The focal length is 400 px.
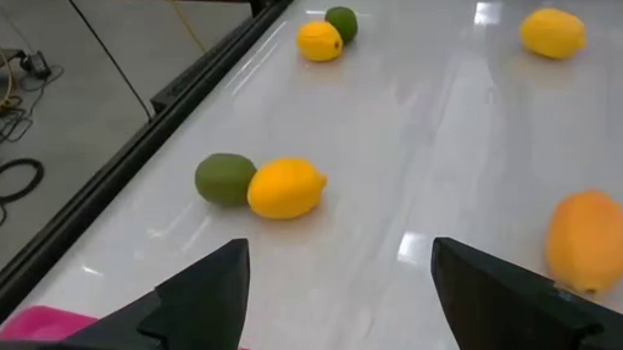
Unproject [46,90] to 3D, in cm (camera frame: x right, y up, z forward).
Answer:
(-157.3, 50.0, 232.1)

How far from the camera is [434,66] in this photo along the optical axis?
0.50 m

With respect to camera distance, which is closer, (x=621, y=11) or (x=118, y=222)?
(x=118, y=222)

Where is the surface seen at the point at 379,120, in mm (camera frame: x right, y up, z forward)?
(75, 60, 443)

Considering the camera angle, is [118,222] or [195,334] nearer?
[195,334]

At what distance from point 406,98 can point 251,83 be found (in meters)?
0.20

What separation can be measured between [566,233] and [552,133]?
0.16m

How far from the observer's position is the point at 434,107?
0.45 m

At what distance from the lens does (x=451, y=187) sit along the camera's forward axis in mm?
364

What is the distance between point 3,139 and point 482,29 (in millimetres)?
2380

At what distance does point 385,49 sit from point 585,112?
24.8 cm

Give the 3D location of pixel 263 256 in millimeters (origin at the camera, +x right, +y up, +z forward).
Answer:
(-41, -71, 339)

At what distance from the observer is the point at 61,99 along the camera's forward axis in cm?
223.0

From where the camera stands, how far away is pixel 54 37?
284.8 cm

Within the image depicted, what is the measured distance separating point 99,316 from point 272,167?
7.55 inches

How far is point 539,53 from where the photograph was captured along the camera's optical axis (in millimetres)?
475

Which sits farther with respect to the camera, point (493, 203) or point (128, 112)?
point (128, 112)

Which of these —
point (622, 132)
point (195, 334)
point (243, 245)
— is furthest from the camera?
point (622, 132)

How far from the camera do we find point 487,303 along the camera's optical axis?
78mm

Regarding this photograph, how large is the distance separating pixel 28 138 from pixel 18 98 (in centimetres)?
47.6

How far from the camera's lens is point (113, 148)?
1.85m

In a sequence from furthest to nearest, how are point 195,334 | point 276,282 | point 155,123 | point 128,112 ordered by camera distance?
1. point 128,112
2. point 155,123
3. point 276,282
4. point 195,334

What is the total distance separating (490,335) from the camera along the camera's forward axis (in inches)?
3.02
